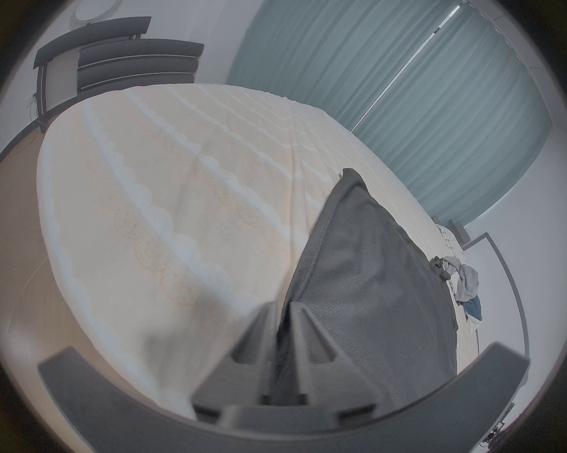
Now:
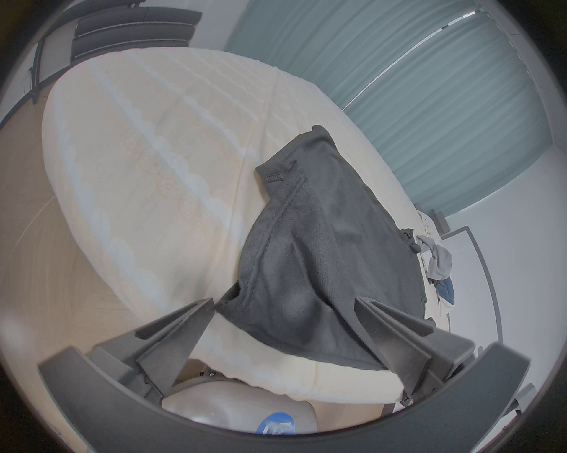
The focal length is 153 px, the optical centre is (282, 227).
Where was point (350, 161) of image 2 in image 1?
[379, 199]
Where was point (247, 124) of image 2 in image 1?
[282, 187]
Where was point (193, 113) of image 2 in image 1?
[219, 185]
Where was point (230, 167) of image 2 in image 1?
[280, 264]
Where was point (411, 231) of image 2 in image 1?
[441, 260]
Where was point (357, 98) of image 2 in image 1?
[364, 118]
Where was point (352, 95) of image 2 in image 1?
[358, 115]
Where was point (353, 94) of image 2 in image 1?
[359, 115]
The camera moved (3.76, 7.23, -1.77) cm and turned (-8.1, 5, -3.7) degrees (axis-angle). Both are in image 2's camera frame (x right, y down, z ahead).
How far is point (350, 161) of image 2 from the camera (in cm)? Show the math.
Same point in image 1: (379, 199)
Lens distortion: too large to triangulate
Depth ≈ 37.6 cm
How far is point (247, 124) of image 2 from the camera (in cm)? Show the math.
Same point in image 1: (282, 187)
Lens distortion: too large to triangulate
Depth ≈ 18.7 cm
